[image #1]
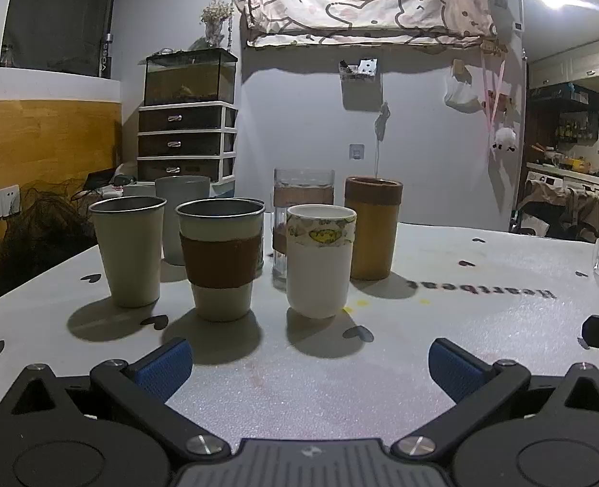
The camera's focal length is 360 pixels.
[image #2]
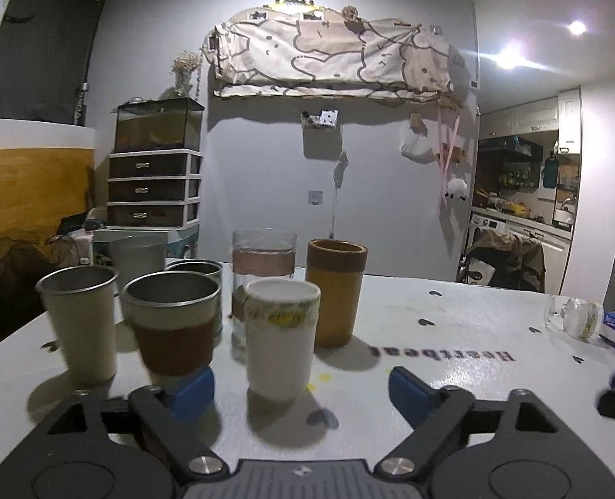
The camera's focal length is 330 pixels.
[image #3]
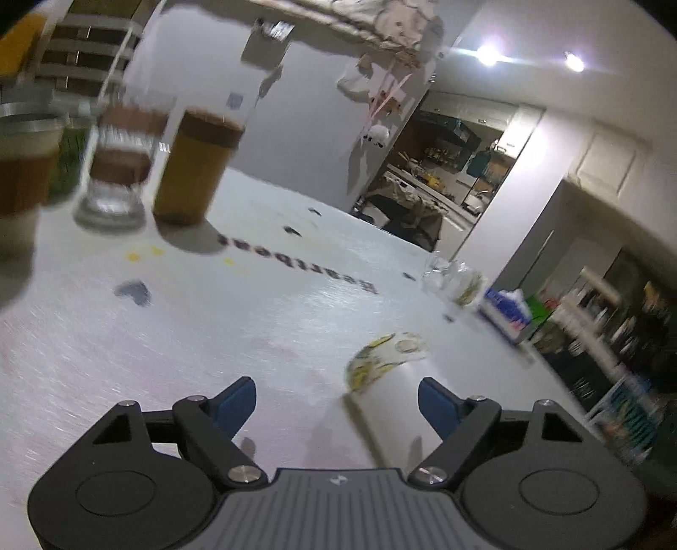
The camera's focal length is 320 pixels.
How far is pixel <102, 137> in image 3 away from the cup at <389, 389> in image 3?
roughly 13.8 in
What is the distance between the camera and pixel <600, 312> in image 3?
roughly 50.0 in
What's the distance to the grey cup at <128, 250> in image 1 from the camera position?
roughly 12.7 in
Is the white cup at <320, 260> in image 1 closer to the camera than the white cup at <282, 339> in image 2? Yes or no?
no
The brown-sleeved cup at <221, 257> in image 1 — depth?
roughly 12.2 in
